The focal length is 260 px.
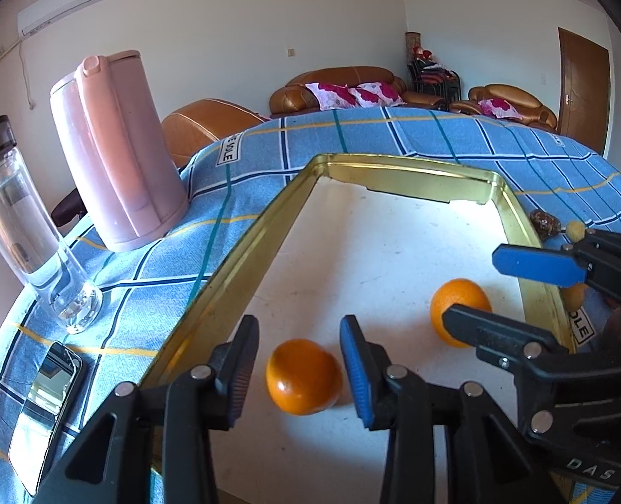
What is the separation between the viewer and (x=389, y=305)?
16.3 centimetres

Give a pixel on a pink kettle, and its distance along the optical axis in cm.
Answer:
[117, 152], 16.4 cm

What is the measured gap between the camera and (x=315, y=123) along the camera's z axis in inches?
13.44

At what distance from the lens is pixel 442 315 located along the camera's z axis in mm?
109

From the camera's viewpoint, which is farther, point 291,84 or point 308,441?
point 291,84

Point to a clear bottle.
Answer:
(19, 229)

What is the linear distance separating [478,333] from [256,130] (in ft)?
1.182

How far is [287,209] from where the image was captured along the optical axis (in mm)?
216

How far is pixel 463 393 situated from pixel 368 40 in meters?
3.933

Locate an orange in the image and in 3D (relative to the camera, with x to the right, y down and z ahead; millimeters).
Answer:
(304, 377), at (-2, 44, 84)

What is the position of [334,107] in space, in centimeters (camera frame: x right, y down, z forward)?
(22.4, -128.4, 206.4)

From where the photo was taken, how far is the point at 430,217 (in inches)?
9.02

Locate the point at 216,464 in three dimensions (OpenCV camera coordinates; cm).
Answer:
(-4.6, 10.8, 9.3)

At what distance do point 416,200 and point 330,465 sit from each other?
24.1 cm

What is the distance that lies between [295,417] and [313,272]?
105 mm

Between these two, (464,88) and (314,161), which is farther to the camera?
(464,88)

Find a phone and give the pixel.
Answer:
[46,409]

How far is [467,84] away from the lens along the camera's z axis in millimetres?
2824

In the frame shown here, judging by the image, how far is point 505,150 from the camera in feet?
0.989

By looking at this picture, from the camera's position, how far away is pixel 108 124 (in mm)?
146

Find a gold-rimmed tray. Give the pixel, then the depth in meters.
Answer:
(241, 255), 0.160 meters

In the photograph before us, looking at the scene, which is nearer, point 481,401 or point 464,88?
point 481,401
